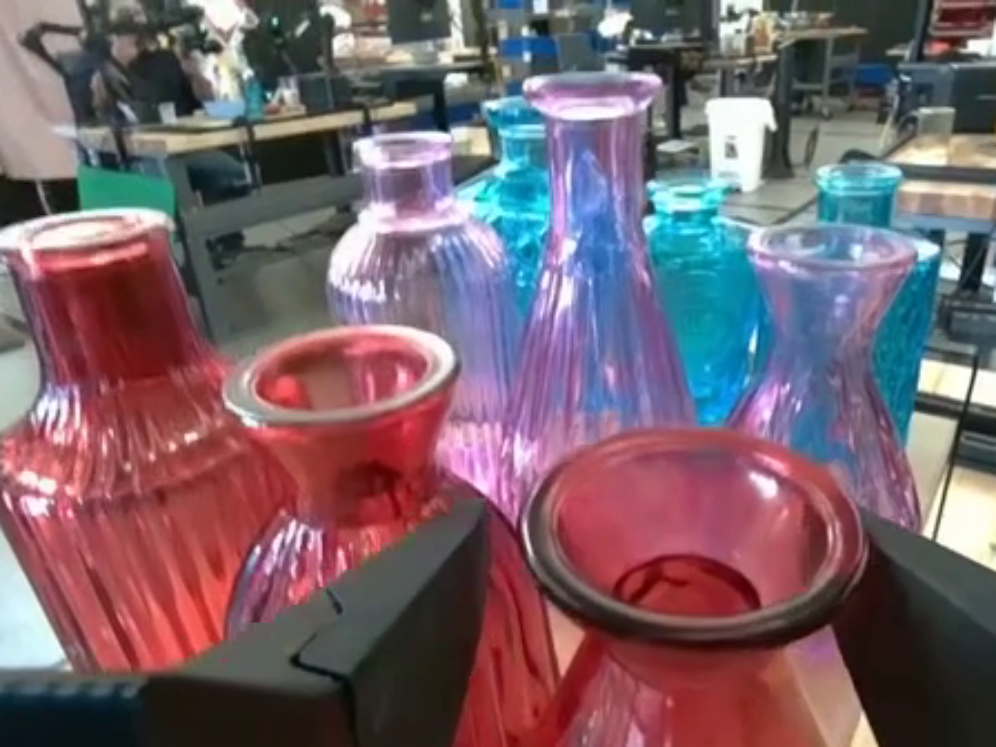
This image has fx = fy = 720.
1. If two balls were rolled at equal speed straight from the camera, one to the red vase located at 323,425 and one to the ribbed pink vase located at 419,274, which object would be hit first, the red vase located at 323,425 or the ribbed pink vase located at 419,274?
the red vase
2. If this photo were rotated 180 degrees, which side would the red vase located at 323,425 be on, right or left?
right
3. If I poke the red vase located at 323,425 on its left side, will it slide toward the centre of the photo?
yes
4. Would a small leftward step of the gripper, as seen by the wrist camera, shrink its side-to-side gap to the ribbed pink vase located at 419,274?
yes
5. For a loop over y counting up from 0 in top-left-origin pixel coordinates, which is reached first, the ribbed pink vase located at 419,274 or the red vase located at 323,425?
the ribbed pink vase
